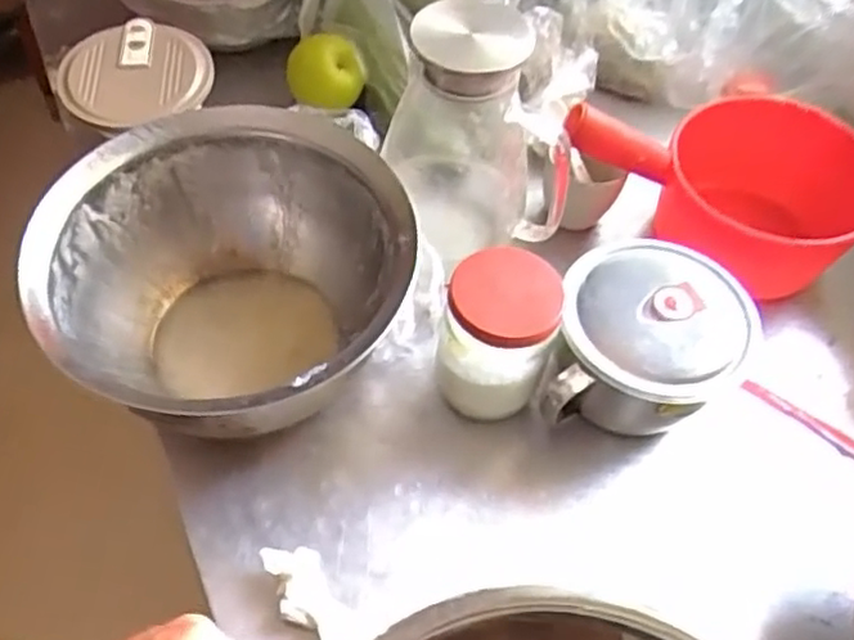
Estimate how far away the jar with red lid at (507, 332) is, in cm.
61.1
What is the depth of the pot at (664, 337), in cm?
63.2
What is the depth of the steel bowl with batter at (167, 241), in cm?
63.0
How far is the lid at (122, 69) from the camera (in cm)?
76.2
